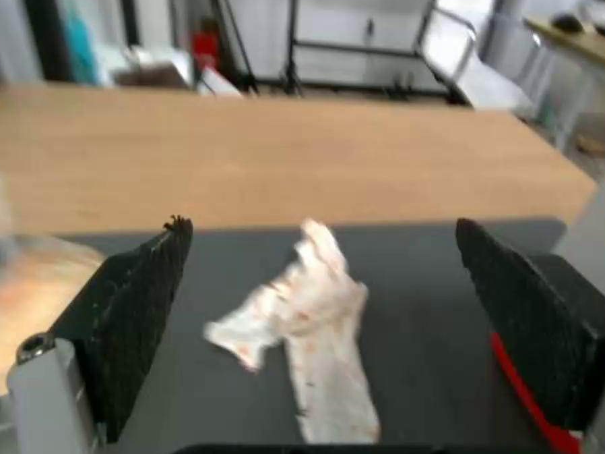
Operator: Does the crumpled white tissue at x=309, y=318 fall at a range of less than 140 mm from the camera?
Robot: No.
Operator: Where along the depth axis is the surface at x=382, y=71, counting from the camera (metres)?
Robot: Roughly 2.913 m from the viewpoint.
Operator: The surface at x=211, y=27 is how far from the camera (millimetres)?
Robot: The surface at x=211, y=27 sits about 2435 mm away.
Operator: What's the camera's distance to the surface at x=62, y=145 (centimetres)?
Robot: It's about 34.4 cm away.
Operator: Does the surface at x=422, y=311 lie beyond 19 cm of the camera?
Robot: Yes.
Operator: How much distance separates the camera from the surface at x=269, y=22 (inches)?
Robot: About 101.6 in from the camera.
